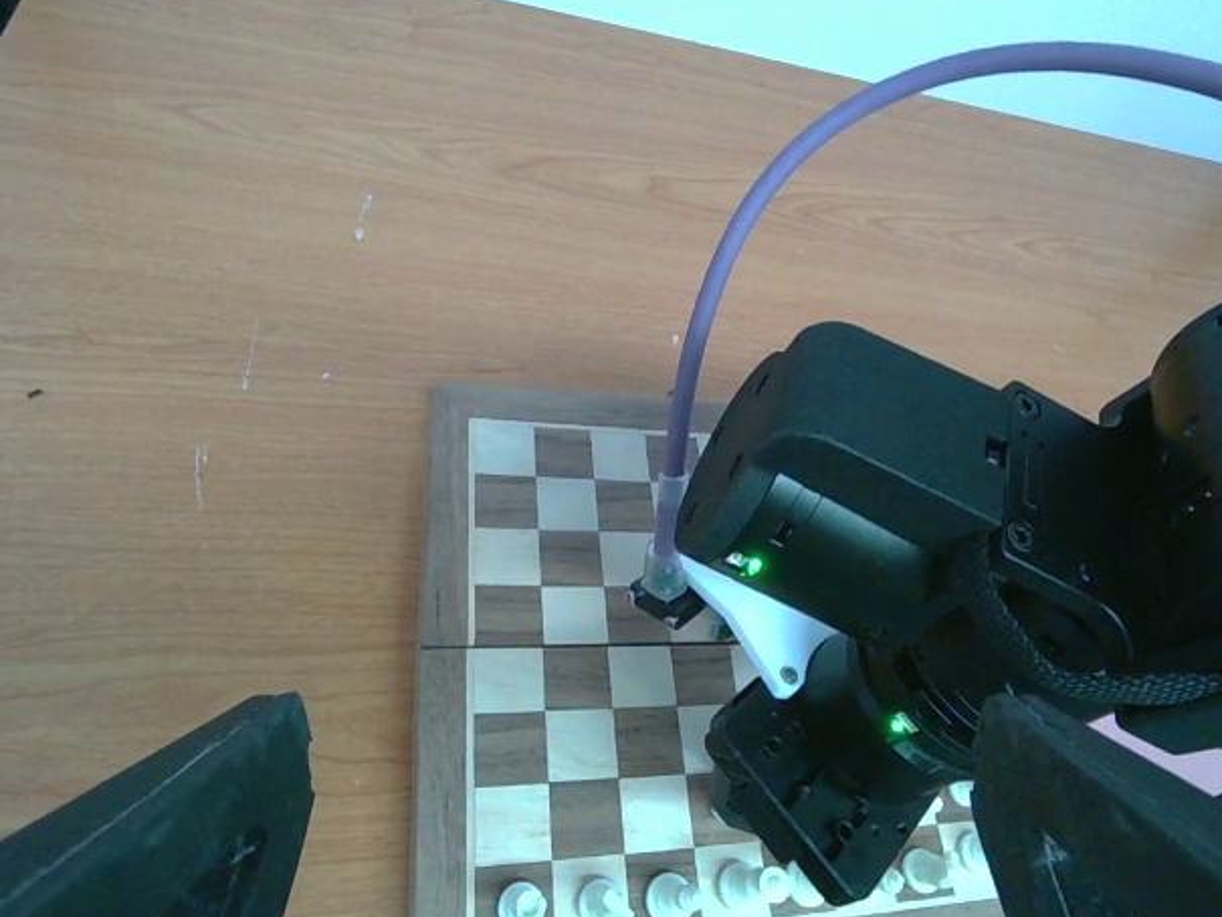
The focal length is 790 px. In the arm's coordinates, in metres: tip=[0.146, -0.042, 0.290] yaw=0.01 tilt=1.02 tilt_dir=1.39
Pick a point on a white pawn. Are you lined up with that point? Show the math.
White pawn: pixel (671, 899)
Spot straight below the gripper: (454, 887)
Error right in the image ≈ 0.084 m
Error up in the image ≈ -0.004 m
Image right, in the arm's axes = (cos(yaw), sin(yaw)) = (cos(0.01), sin(0.01)) = (1.000, 0.010)
Image up, in the arm's axes = (-sin(yaw), cos(yaw)) = (-0.010, 1.000)
Move = error right × image right + error up × image up = 0.084 × (1.000, 0.010) + (-0.004) × (-0.010, 1.000) = (0.084, -0.003) m
Goal = tip + move = (0.146, -0.042) + (0.084, -0.003) = (0.230, -0.045) m
Length of the move = √(0.084² + (-0.003)²) = 0.084 m
Lined up (within 0.02 m)? 0.084 ≥ 0.02, so no
